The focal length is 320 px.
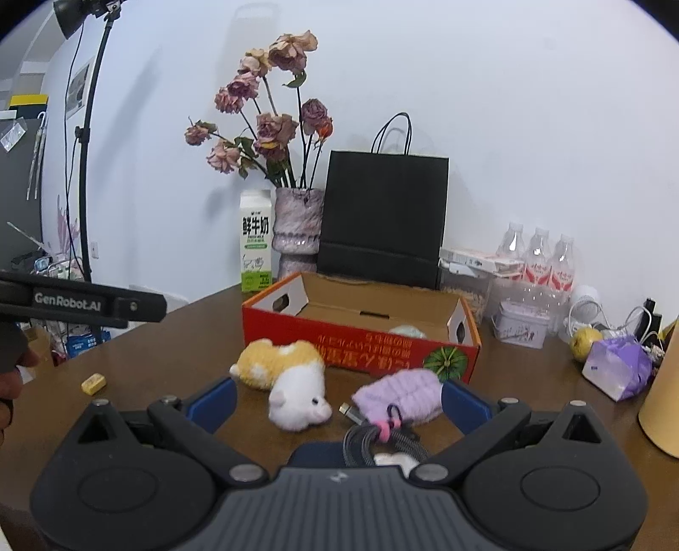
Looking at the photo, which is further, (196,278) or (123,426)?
(196,278)

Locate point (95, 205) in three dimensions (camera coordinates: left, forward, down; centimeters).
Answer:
(123.8, 117.6, -50.8)

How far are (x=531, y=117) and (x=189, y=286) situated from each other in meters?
1.138

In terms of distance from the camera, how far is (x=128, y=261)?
115.2 cm

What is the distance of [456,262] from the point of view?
574mm

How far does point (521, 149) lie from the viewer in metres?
0.544

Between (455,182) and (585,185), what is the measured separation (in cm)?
31.4

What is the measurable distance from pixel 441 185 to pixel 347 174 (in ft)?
0.627

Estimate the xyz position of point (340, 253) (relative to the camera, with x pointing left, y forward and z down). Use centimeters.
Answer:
(0.1, 65.6, -10.9)

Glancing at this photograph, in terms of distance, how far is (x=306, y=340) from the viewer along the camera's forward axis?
1.378 feet

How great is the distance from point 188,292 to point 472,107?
40.95 inches

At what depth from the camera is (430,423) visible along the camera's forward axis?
0.330m

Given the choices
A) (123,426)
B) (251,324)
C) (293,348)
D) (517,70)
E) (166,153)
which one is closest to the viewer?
(123,426)

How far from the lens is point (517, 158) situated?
555 millimetres

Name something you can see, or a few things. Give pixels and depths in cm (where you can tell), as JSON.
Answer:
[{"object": "yellow-green fruit", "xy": [586, 340], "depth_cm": 44.4}, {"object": "small tin", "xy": [521, 324], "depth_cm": 52.7}, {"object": "fluffy purple pouch", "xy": [401, 398], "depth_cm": 30.7}, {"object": "coiled grey cable", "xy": [372, 441]}, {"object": "small yellow block", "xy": [94, 382], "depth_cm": 30.4}, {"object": "pale green crinkly ball", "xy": [408, 332]}]

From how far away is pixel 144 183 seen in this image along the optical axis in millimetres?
989

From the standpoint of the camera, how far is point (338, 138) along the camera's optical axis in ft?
2.271

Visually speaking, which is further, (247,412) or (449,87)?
(449,87)
